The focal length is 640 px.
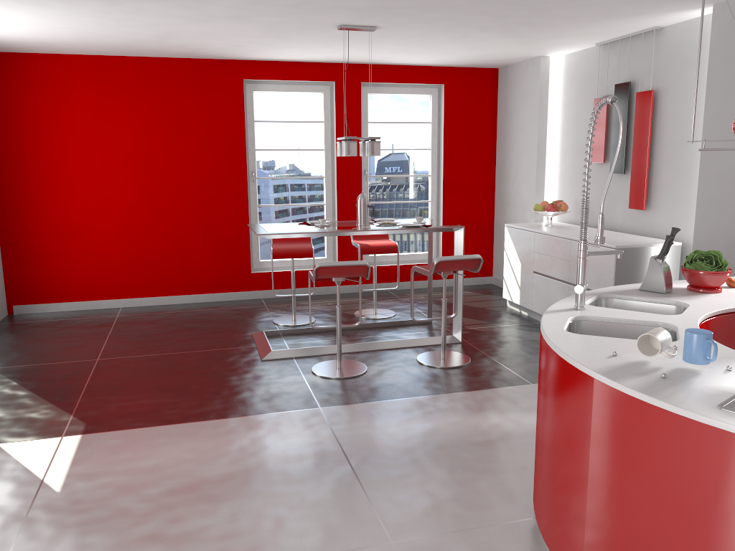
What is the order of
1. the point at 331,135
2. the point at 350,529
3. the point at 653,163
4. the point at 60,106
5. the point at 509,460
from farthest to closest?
the point at 331,135
the point at 60,106
the point at 653,163
the point at 509,460
the point at 350,529

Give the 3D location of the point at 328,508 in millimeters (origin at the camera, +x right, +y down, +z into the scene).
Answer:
(-177, 1052, 2875)

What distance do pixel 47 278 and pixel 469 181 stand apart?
4.82m

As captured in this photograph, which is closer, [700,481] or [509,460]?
[700,481]

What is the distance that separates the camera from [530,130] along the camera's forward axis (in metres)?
6.92

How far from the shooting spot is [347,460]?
10.9ft

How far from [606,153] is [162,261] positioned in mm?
4675

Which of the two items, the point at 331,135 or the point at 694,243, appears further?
the point at 331,135

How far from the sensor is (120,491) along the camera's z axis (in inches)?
119

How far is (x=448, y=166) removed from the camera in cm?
759

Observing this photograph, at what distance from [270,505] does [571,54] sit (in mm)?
5470

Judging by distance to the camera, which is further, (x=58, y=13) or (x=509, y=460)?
(x=58, y=13)

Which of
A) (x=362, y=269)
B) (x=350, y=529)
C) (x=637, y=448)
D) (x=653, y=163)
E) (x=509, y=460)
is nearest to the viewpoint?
(x=637, y=448)

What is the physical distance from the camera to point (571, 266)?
18.0ft

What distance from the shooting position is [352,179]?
23.9ft

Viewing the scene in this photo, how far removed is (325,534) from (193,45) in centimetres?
478

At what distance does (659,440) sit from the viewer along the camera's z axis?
1.79 meters

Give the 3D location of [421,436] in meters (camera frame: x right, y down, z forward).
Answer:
(0.31, 0.91, 3.61)

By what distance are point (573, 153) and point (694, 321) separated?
4.25 meters

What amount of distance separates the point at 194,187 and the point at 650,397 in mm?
5850

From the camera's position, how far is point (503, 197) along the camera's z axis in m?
7.60

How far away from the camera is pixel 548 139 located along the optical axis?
6.98m

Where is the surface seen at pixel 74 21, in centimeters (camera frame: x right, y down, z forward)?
(-224, -194, 486)
